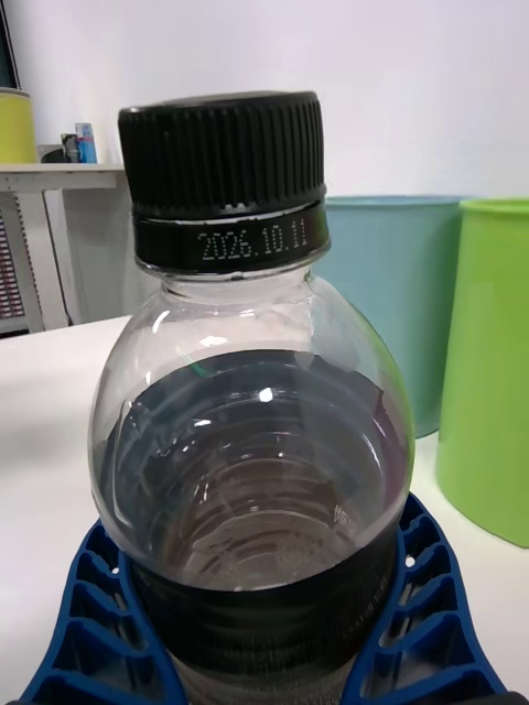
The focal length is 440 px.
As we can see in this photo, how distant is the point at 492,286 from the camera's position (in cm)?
26.4

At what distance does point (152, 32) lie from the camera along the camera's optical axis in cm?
101.7

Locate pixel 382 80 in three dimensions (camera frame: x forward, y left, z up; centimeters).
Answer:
(54.8, -15.7, 35.2)

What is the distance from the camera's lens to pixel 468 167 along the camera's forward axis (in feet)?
1.59

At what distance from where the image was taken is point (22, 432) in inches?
17.77

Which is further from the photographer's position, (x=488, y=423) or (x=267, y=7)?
(x=267, y=7)

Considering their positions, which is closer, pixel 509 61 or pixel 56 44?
pixel 509 61

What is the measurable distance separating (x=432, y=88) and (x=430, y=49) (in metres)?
0.04

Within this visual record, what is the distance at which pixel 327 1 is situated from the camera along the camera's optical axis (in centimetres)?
58.7

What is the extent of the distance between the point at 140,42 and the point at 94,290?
1.18 m

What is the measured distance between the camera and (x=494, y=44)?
0.43 metres

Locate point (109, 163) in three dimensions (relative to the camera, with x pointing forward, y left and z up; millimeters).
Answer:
(1469, 514, 657)

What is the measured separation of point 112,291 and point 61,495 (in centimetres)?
156.9

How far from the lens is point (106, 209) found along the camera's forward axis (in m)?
1.63

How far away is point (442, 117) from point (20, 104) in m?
1.43

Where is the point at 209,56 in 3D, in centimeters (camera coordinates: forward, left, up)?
(85.1, 10.0, 59.5)

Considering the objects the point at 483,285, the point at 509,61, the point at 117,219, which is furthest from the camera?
the point at 117,219

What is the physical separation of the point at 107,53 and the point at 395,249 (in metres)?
1.35

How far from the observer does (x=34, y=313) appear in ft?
7.83

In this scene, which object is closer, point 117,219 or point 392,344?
point 392,344

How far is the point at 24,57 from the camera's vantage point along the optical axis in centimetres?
206.7

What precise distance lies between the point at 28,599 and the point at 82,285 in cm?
214.5

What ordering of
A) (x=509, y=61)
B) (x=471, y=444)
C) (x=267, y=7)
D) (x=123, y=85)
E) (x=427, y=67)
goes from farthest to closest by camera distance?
(x=123, y=85) → (x=267, y=7) → (x=427, y=67) → (x=509, y=61) → (x=471, y=444)
